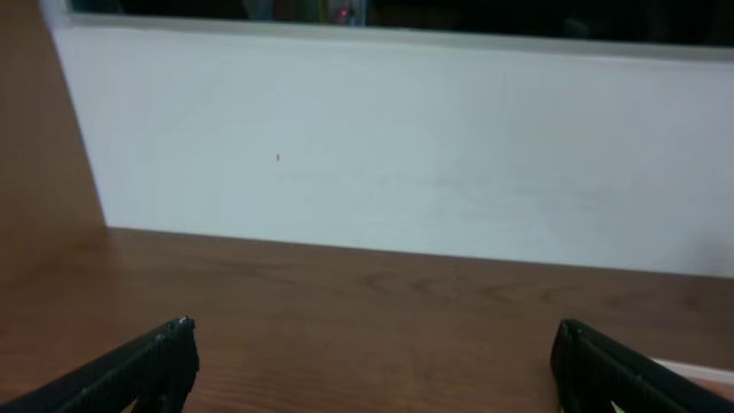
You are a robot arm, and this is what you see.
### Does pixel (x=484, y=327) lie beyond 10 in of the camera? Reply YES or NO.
YES

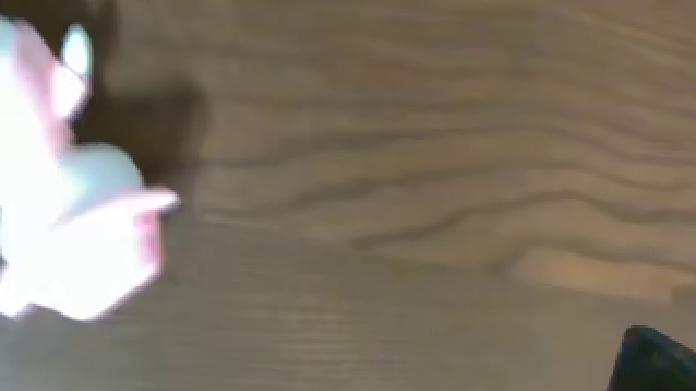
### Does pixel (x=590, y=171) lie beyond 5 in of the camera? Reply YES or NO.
YES

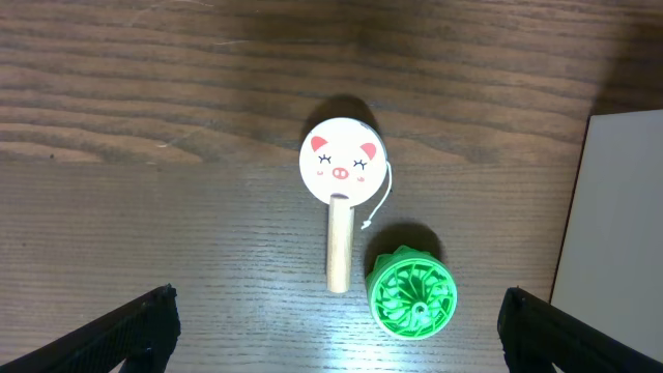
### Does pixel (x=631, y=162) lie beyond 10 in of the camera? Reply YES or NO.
NO

